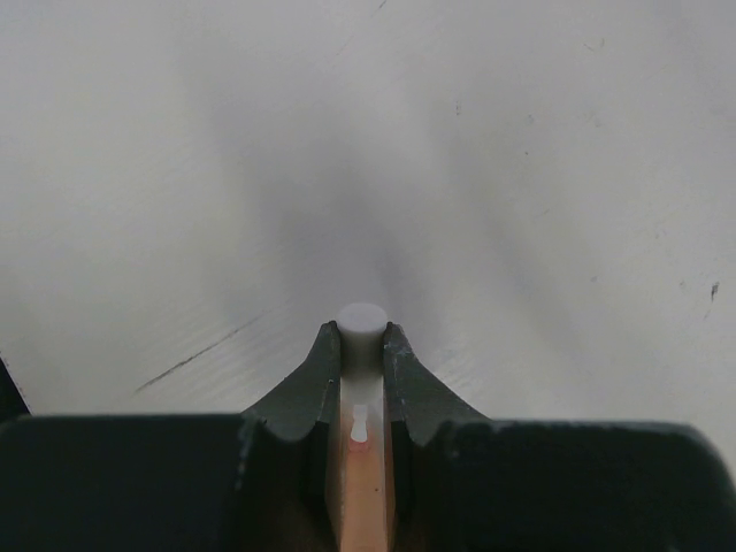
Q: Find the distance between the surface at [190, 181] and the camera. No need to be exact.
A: 19 cm
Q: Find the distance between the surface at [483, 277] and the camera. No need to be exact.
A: 18 cm
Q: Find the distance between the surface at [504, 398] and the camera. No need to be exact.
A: 18 cm
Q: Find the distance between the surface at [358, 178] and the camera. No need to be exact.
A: 19 cm
